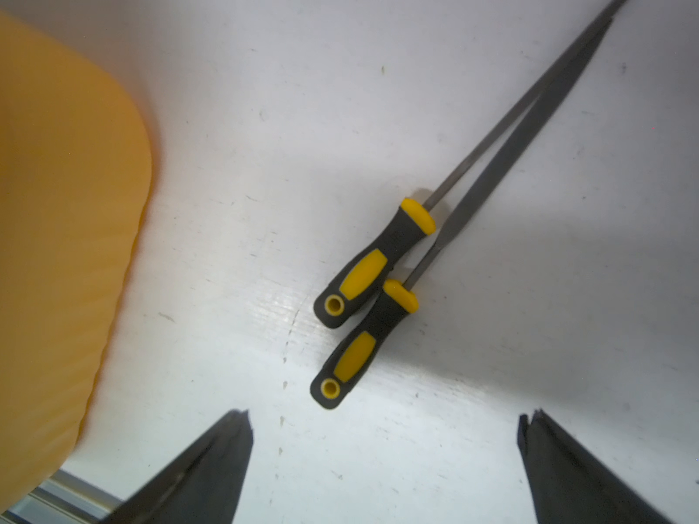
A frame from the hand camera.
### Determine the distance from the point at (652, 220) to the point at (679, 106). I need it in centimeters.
~3.7 centimeters.

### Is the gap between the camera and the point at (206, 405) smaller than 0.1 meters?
No.

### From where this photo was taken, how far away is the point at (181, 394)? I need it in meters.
~0.167 meters.

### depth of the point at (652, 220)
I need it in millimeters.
~98 millimeters.

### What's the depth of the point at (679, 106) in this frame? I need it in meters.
~0.092 meters.

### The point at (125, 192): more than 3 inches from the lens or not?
Yes.

